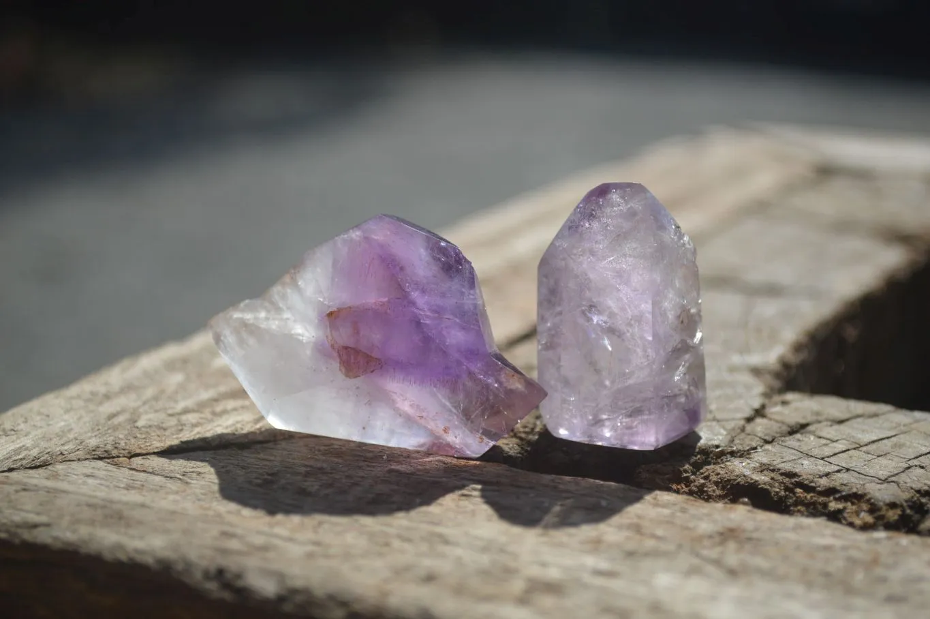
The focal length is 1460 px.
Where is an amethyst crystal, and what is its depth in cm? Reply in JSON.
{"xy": [377, 346], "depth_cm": 22.6}
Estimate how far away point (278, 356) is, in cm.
23.2
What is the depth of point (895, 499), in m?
0.218
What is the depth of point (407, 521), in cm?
21.0
